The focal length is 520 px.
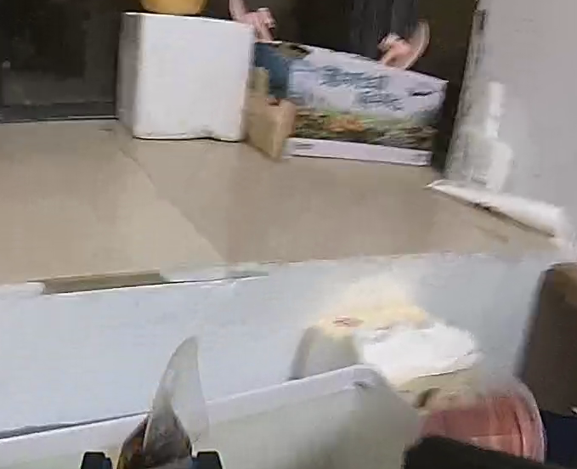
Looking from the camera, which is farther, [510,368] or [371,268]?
[510,368]

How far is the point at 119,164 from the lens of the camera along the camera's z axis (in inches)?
23.23

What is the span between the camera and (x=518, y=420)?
0.163 metres

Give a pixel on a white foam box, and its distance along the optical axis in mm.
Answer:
(184, 76), 691 mm

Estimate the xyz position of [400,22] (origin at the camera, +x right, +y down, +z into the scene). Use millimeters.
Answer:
(245, -428, 985)

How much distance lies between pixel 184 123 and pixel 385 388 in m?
0.519

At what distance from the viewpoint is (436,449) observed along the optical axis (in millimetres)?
141

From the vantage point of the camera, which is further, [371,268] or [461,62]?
[461,62]

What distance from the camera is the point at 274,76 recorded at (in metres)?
0.714

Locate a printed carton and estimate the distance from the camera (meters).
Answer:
[364, 102], 0.773 meters

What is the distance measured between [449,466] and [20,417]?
1.097ft

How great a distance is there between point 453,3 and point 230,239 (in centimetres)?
73.8

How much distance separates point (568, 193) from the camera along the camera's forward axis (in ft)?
2.268

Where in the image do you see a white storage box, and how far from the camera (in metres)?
(74, 437), 0.222 metres

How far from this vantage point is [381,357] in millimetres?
391

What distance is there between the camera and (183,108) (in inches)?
27.93

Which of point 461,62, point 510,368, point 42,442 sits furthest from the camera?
point 461,62

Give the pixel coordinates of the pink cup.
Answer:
(490, 424)

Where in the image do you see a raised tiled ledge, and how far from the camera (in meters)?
[33, 203], 0.445 meters

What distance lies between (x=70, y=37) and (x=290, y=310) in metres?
0.618

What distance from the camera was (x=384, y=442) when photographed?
31.0cm

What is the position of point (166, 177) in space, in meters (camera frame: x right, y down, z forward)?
(-0.132, -0.064, 0.565)
